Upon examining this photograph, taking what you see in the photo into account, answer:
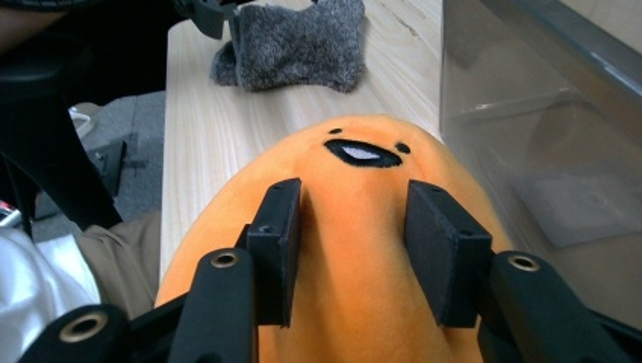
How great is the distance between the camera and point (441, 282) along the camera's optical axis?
0.070 m

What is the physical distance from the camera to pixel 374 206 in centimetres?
8.3

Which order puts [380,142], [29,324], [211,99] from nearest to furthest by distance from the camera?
[380,142] < [29,324] < [211,99]

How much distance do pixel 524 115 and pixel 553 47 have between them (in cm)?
5.0

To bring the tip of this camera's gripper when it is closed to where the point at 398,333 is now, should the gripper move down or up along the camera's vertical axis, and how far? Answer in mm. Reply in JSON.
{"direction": "down", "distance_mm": 25}

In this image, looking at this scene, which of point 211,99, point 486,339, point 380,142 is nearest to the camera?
point 486,339

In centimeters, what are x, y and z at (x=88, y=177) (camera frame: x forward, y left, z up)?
(44.5, 31.6, 0.5)

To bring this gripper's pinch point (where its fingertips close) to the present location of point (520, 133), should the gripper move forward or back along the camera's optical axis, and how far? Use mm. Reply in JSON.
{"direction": "forward", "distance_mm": 28}

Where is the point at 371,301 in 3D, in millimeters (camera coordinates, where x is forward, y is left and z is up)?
(71, -11, -26)

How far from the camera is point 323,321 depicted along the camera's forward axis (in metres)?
0.072

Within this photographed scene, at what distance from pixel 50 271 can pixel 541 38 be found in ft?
1.224

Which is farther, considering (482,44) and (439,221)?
(482,44)

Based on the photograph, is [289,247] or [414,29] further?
[414,29]

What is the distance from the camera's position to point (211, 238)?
0.299ft

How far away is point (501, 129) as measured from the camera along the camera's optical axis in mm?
154

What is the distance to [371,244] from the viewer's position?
7.7 centimetres

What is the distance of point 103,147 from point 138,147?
144 millimetres

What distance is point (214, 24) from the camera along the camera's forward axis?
197mm

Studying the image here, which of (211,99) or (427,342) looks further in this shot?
(211,99)

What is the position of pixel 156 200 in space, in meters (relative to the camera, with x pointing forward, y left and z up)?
(1.163, 0.582, -0.067)

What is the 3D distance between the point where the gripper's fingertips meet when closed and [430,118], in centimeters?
17.4

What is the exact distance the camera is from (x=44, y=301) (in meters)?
0.259

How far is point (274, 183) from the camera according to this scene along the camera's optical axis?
8.9cm

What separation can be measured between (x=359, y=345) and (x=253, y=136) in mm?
229

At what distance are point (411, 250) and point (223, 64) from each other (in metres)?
0.294

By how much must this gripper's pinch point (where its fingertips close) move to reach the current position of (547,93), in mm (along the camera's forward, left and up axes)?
(2, -70, 38)

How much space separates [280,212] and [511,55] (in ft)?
0.382
